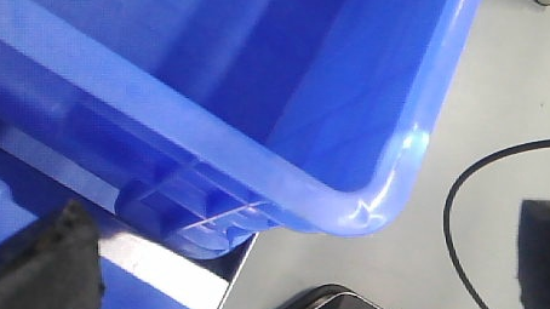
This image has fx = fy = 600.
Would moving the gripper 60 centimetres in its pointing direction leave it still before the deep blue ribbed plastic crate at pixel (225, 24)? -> no
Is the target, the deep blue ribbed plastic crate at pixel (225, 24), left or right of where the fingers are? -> Left.
